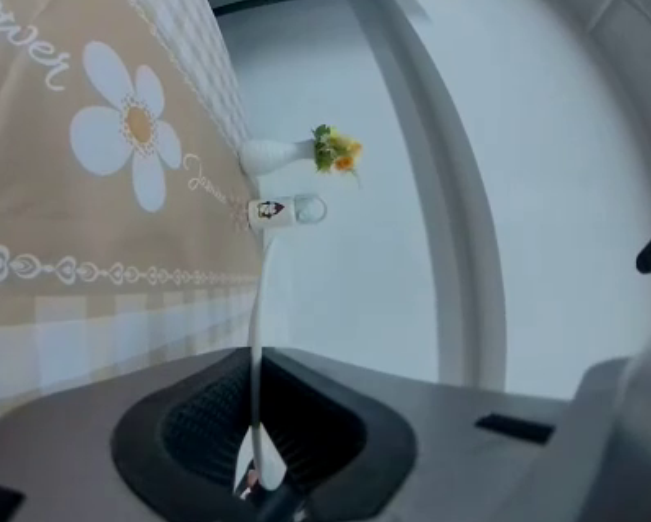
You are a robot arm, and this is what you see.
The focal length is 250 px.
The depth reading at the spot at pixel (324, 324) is 79 centimetres.
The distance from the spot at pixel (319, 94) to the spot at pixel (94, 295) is 103 centimetres.
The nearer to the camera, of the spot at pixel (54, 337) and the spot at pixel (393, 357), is the spot at pixel (54, 337).
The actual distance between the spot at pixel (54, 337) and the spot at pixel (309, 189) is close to 80 centimetres.
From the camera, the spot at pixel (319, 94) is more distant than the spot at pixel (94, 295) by 74 centimetres.
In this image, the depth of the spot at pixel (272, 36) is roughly 89 centimetres.
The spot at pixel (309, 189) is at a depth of 83 centimetres.
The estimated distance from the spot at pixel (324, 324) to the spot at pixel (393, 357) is 24 centimetres.
